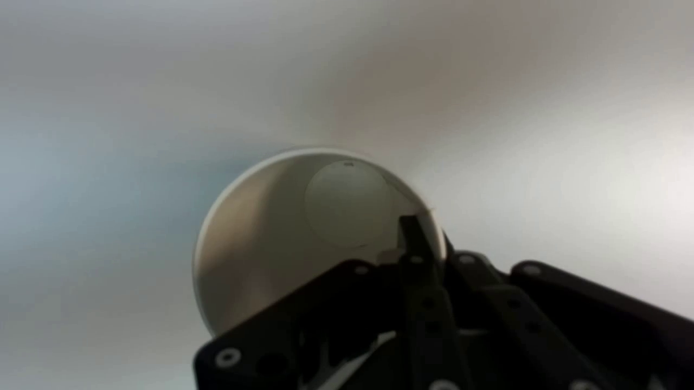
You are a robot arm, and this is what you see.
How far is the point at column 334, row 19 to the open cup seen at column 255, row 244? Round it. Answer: Close to 7 in.
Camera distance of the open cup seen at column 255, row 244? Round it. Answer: Approximately 8 in.
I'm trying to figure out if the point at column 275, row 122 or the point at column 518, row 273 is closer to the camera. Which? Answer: The nearer one is the point at column 518, row 273.
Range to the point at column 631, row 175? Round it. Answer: 11 in or so.
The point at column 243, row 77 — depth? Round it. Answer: The point at column 243, row 77 sits about 11 in away.
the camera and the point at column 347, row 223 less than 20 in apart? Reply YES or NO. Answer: YES
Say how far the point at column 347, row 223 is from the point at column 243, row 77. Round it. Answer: Roughly 5 in.
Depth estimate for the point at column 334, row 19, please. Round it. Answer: It's 11 in away.
